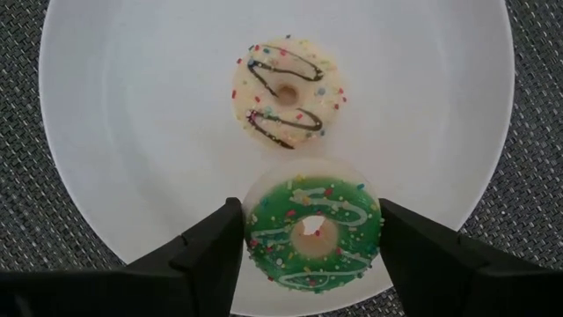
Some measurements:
Tell me the sideways offset of the cream mini donut near (288, 91) relative to the end effector. Measure in cm. 0.9 cm left
Ignoring left-right and up-down, how far ahead of the fingers along the gripper's axis is the cream mini donut near (288, 91)? Measure in cm. about 2.4 cm
How far above or below the gripper's pointing line does the green mini donut near (311, 261) sit in the in-hand camera? Measure in cm. 0.8 cm down
Looking at this photo, what's the depth of the green mini donut near (311, 261)? Measure in cm. about 9.4 cm
